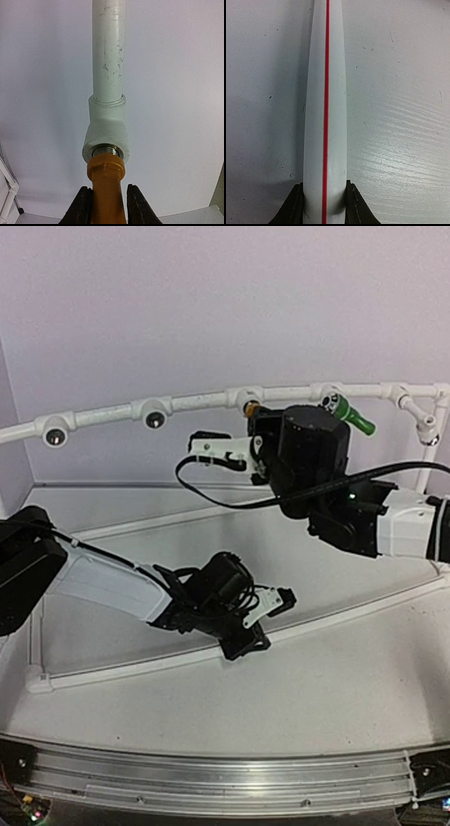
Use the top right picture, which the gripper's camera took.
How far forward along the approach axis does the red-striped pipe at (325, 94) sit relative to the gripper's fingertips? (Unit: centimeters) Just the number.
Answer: 4.0
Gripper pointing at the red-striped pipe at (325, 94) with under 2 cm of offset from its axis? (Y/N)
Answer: N
